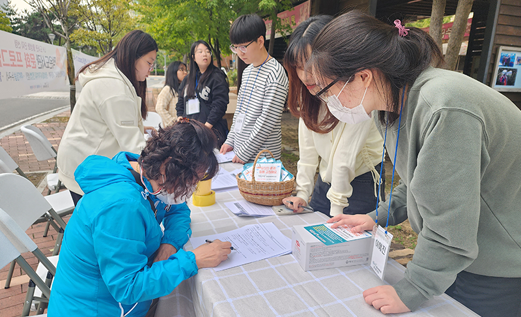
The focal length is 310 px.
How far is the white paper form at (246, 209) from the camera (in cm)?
161.8
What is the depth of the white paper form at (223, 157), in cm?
258.0
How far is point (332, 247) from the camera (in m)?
1.110
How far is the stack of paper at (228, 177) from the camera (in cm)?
202.1
